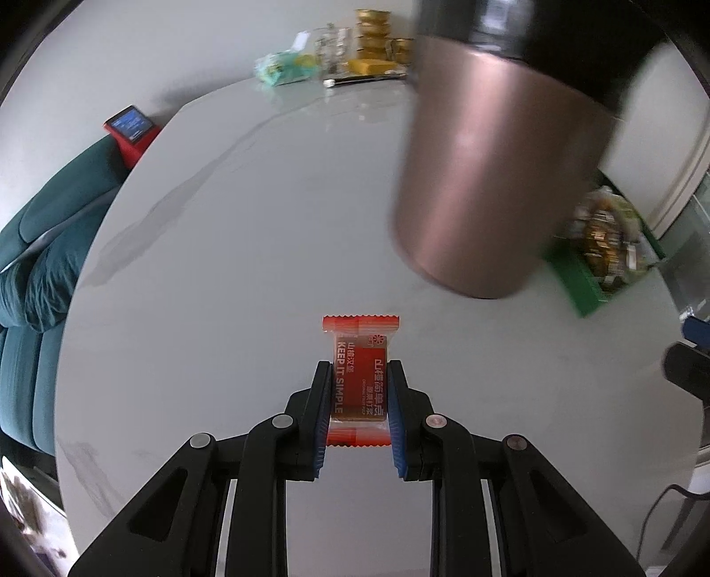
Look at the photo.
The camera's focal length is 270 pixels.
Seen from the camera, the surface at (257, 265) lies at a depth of 0.205 m.
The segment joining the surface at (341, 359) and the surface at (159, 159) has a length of 0.451 m.
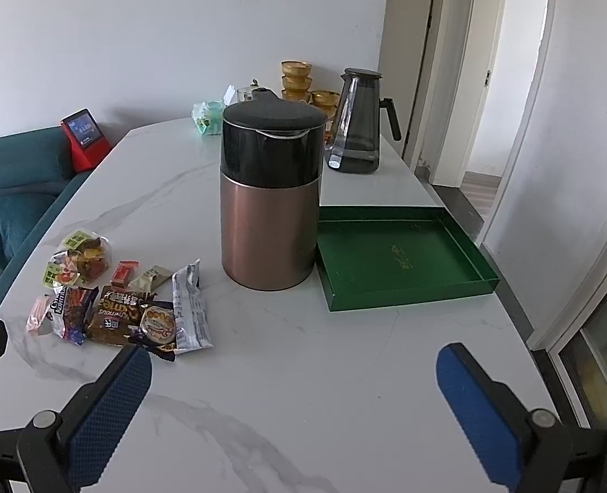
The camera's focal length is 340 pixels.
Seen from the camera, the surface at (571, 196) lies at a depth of 1.123 m.
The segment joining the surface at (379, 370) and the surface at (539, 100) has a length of 1.628 m.
